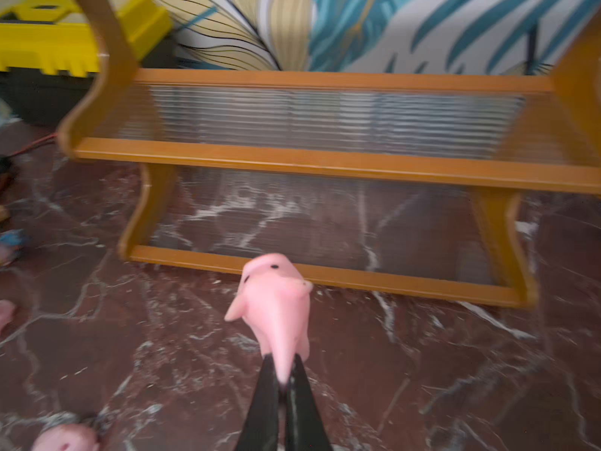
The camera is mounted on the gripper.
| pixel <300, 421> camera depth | 6.5 cm |
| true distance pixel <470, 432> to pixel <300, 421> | 29.1 cm |
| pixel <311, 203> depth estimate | 39.7 cm |
